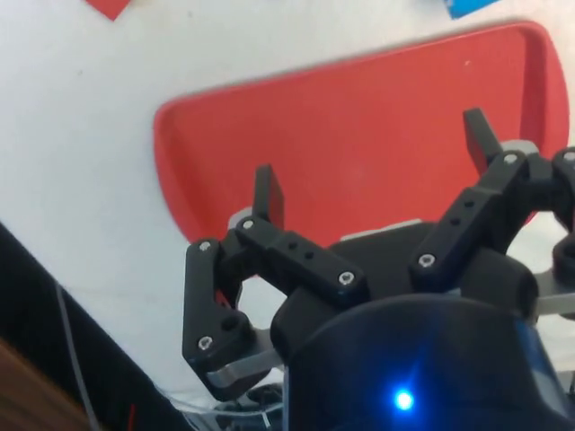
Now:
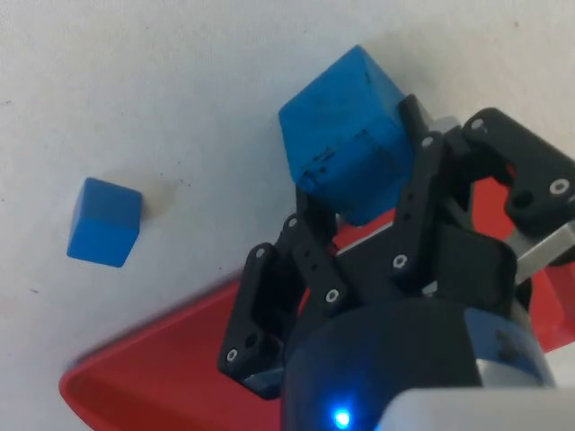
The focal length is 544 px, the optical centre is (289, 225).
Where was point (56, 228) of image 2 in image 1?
out of view
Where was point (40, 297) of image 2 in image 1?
[188, 24]
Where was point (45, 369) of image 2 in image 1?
[144, 101]
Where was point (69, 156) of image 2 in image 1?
out of view
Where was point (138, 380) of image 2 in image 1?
[203, 144]
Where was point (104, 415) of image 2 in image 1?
[171, 158]
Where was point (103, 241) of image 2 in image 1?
out of view
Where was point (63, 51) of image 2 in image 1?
out of view
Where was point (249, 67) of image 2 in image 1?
out of view
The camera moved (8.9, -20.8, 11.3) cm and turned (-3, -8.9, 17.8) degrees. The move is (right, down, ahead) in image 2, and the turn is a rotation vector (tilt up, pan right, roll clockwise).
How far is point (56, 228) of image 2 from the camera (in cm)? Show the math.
In image 1: out of view, so can't triangulate
Estimated depth ~ 29.5 cm
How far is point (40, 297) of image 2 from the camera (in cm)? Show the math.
In image 1: (188, 24)
Lens distortion: small
Corrected for the turn = (188, 24) rotated by (3, 8.9, -17.8) degrees = (211, 25)
Shift in y = 25 - 297 = -272 px
Pixels from centre = 25 - 225 = -200 px
Depth = (focal length * move down - pixels from centre * move ahead) / shift = (544 * (-20.8) - (-200) * 11.3) / (-272) = (-11315.2 - (-2260)) / (-272) = -9055.2 / (-272) = 33.3 cm
